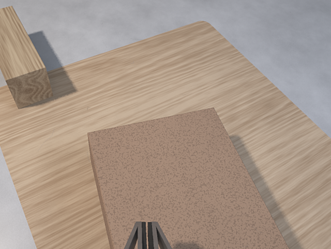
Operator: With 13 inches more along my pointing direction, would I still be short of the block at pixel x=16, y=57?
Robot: no
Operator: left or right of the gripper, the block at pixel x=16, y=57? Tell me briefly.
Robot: Pretty sure it's left.
